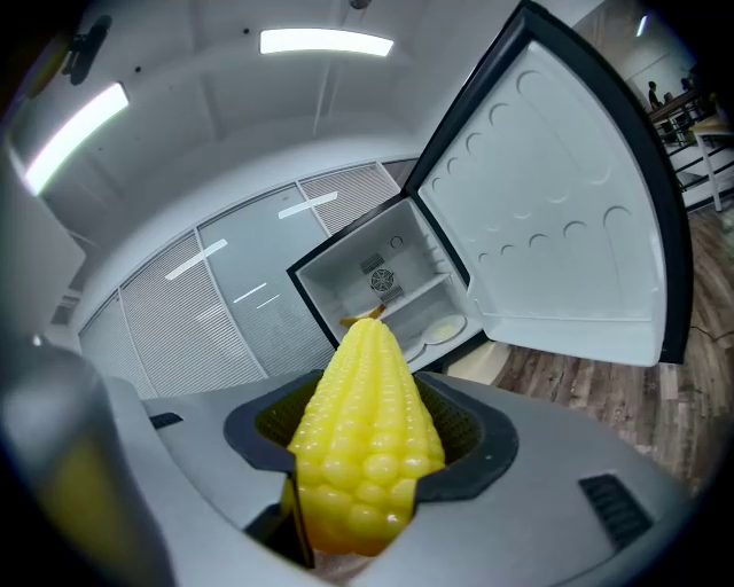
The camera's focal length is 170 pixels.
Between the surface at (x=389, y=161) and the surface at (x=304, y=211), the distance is 1.44 m.
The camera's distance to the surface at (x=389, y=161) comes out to 2.06 m.
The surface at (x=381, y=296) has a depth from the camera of 0.66 m.
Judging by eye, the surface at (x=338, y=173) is 1.79 m from the camera.
